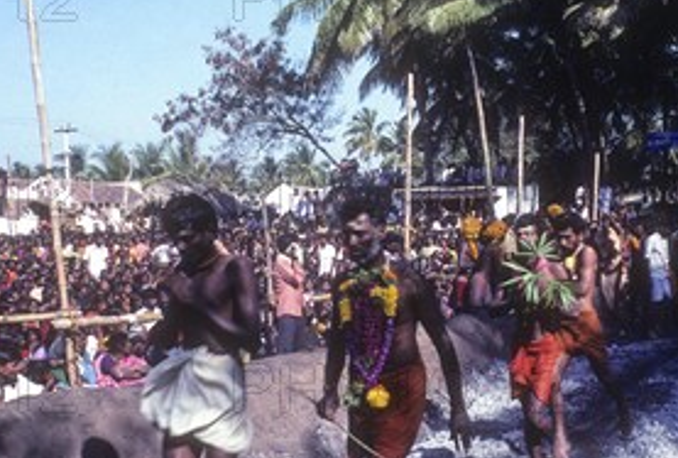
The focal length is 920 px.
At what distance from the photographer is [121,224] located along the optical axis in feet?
119

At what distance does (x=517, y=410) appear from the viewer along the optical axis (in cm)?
940

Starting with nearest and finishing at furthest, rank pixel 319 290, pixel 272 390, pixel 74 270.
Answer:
1. pixel 272 390
2. pixel 319 290
3. pixel 74 270

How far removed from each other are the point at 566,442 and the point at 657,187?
26388 mm

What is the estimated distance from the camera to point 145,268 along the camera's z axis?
64.3 feet

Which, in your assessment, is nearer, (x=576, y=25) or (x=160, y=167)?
(x=576, y=25)

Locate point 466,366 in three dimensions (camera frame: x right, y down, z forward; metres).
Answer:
(1.53, 1.65, 10.90)

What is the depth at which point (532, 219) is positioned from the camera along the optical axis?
43.0ft

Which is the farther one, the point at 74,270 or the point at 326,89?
the point at 326,89

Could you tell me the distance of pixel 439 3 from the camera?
25962mm

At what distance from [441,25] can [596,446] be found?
18.6m

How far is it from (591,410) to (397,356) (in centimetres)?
507

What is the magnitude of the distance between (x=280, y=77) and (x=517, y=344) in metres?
27.8

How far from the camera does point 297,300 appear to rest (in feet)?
36.8

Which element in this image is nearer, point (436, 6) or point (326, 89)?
point (436, 6)

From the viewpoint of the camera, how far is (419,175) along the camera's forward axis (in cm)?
4391

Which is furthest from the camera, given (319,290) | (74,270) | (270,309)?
(74,270)

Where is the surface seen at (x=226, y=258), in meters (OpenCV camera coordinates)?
(-0.54, 0.15, 4.65)

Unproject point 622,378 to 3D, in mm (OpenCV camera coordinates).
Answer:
(3503, 1847, 10948)

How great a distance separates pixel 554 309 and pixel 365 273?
7.38 feet

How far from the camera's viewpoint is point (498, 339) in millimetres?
11806

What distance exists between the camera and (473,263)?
13020 mm

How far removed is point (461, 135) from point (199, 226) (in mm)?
29728
